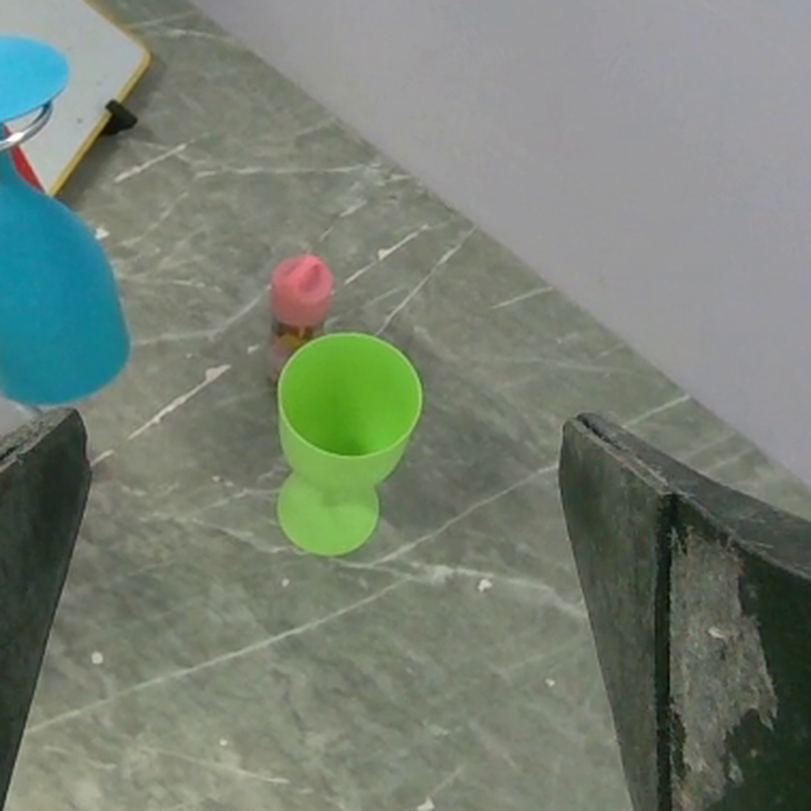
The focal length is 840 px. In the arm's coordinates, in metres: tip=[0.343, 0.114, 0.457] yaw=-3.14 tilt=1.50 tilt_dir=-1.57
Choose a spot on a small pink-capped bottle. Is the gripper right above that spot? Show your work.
Small pink-capped bottle: at (304, 283)
Where the gripper would land: (278, 772)
Error right in the image ≈ -0.002 m
Error up in the image ≈ 0.280 m
Image right, in the arm's axes = (cos(yaw), sin(yaw)) = (cos(-3.14), sin(-3.14)) = (-1.000, -0.002)
Image up, in the arm's axes = (-sin(yaw), cos(yaw)) = (0.002, -1.000)
Move = error right × image right + error up × image up = -0.002 × (-1.000, -0.002) + 0.280 × (0.002, -1.000) = (0.003, -0.280) m
Goal = tip + move = (0.343, 0.114) + (0.003, -0.280) = (0.346, -0.166) m
Distance to move = √(0.003² + (-0.280)²) = 0.280 m
Lined up (within 0.02 m)? 0.280 ≥ 0.02, so no
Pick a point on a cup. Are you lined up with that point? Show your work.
Cup: at (347, 386)
Where the gripper would land: (278, 772)
Error right in the image ≈ 0.028 m
Error up in the image ≈ 0.202 m
Image right, in the arm's axes = (cos(yaw), sin(yaw)) = (cos(-3.14), sin(-3.14)) = (-1.000, -0.002)
Image up, in the arm's axes = (-sin(yaw), cos(yaw)) = (0.002, -1.000)
Move = error right × image right + error up × image up = 0.028 × (-1.000, -0.002) + 0.202 × (0.002, -1.000) = (-0.028, -0.202) m
Goal = tip + move = (0.343, 0.114) + (-0.028, -0.202) = (0.315, -0.088) m
Distance to move = √((-0.028)² + (-0.202)²) = 0.204 m
Lined up (within 0.02 m)? 0.204 ≥ 0.02, so no
